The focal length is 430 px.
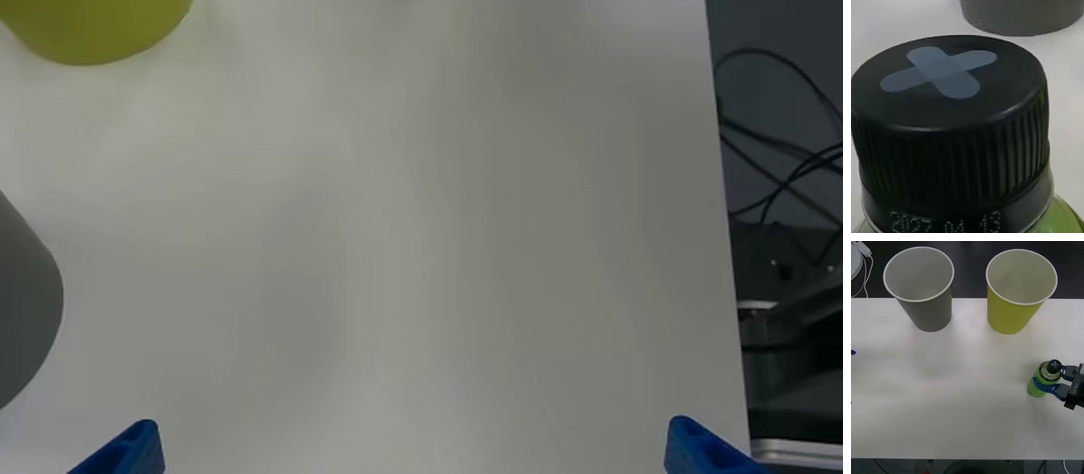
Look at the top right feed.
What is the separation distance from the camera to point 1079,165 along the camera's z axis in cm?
34.2

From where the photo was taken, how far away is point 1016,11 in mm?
472

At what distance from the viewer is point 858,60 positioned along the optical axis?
493 millimetres

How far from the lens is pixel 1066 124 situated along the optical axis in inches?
14.97

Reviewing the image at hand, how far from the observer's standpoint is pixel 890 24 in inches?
21.64

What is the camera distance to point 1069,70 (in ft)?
1.44

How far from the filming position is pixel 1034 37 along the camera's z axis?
19.30 inches

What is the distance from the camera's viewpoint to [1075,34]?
1.597ft

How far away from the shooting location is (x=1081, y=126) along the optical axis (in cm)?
37.6
